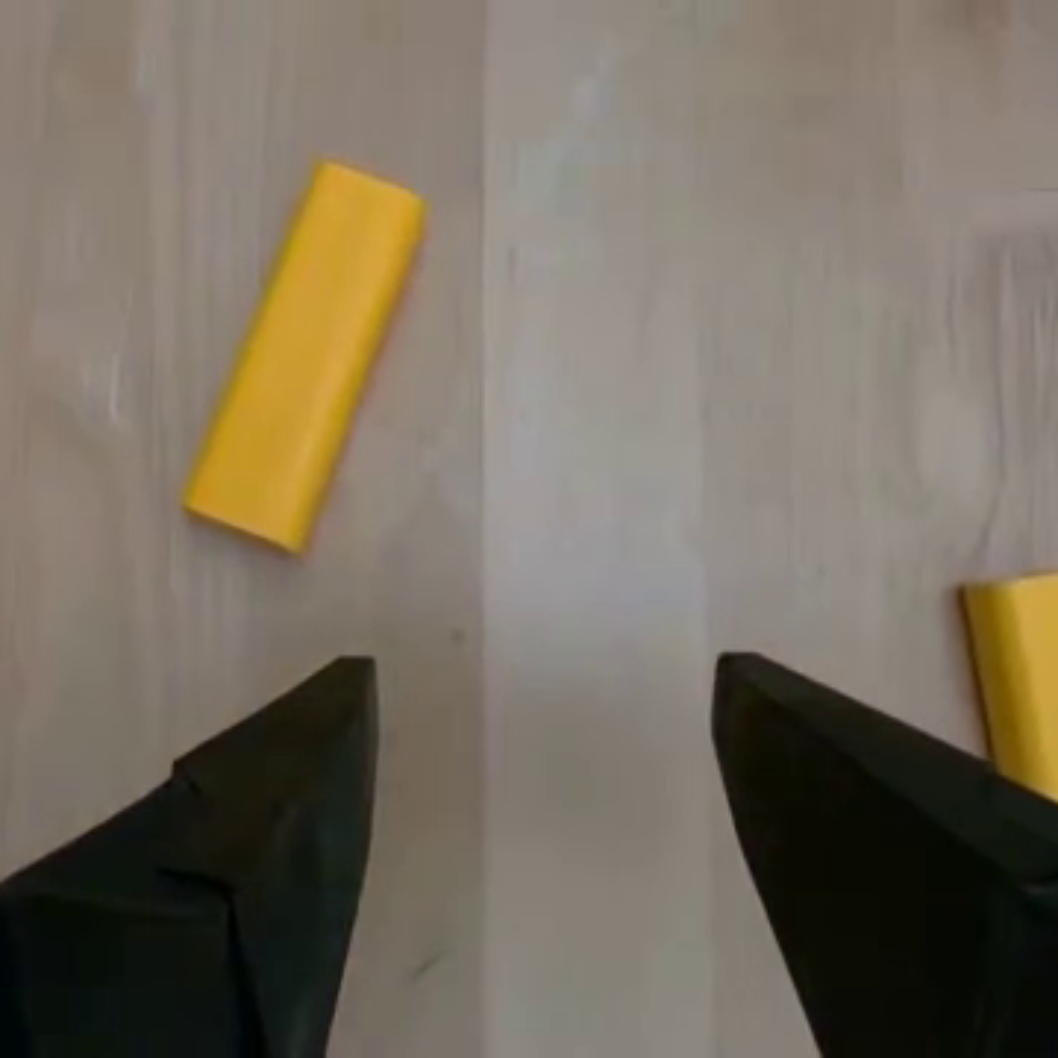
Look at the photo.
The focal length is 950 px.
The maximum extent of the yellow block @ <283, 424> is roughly 0.074 m.
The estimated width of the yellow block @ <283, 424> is 0.023 m.
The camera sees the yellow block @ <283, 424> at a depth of 0.182 m.
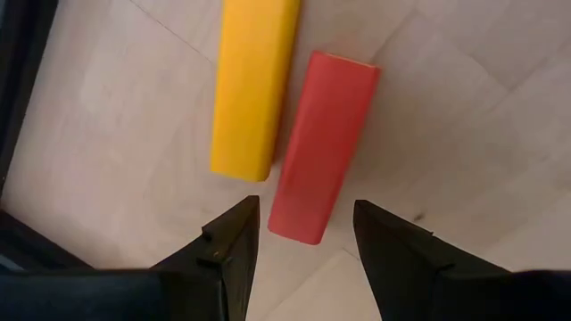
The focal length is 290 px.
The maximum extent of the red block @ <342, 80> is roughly 0.073 m.
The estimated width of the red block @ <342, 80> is 0.023 m.
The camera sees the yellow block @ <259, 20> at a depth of 0.092 m.
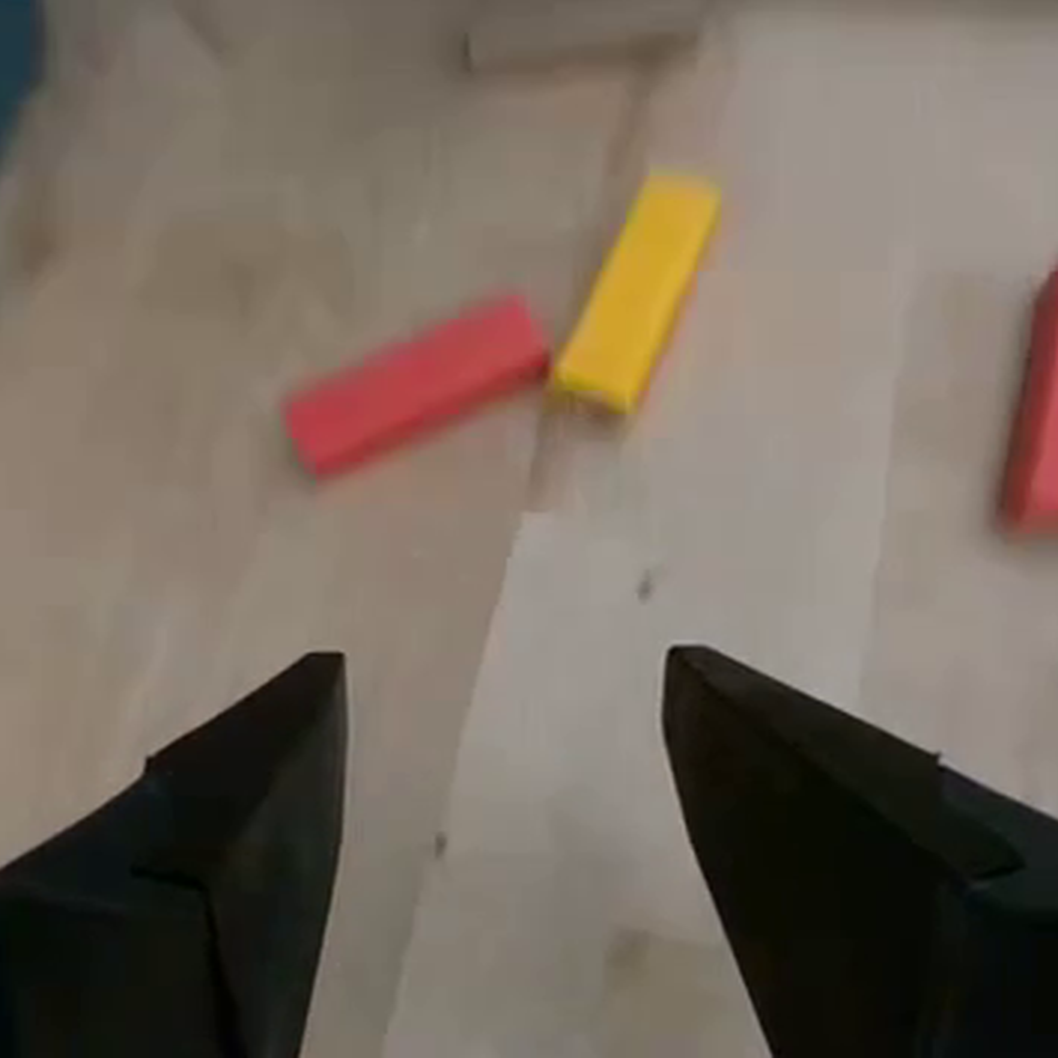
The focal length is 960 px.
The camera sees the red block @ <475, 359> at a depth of 0.271 m.
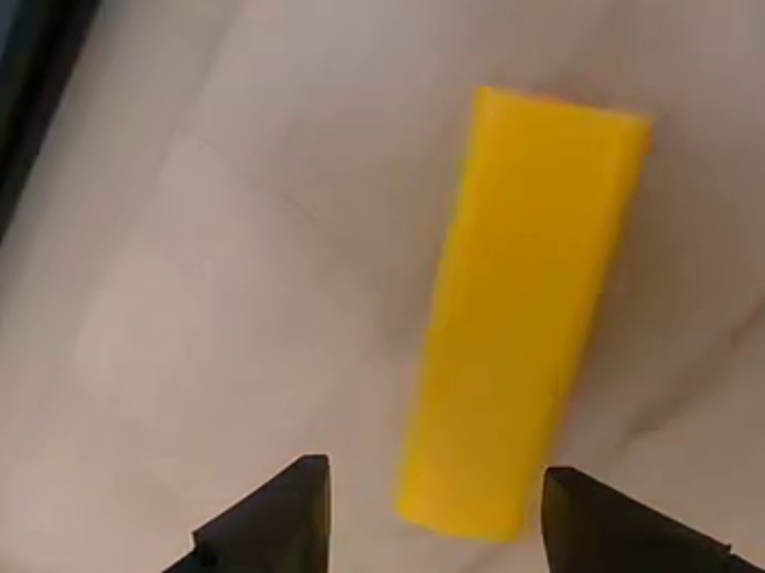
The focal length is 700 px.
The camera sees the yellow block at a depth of 0.093 m.
